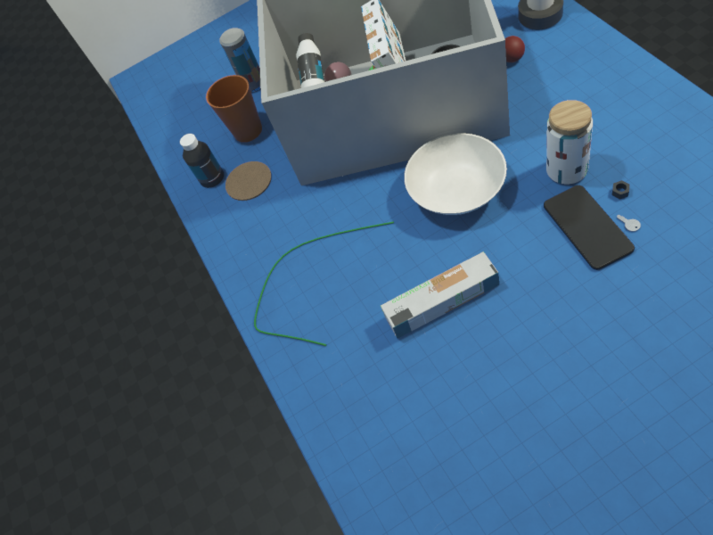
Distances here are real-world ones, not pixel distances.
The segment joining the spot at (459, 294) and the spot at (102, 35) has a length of 1.04 meters.
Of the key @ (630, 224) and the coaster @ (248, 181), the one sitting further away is the coaster.
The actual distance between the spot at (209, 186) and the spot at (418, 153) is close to 0.43 meters.
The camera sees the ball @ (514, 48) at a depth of 1.27 meters.
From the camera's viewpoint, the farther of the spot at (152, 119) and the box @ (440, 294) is the spot at (152, 119).
